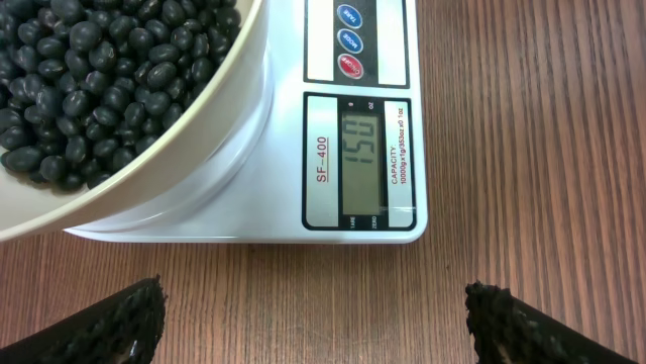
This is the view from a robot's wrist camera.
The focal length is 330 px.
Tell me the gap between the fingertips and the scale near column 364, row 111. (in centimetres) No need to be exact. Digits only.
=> 10
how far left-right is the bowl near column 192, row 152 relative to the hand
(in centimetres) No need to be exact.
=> left by 3
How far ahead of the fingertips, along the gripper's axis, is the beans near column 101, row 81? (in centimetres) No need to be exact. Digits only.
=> 6
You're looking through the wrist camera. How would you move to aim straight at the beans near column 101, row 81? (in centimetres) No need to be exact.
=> left by 8, then up by 5
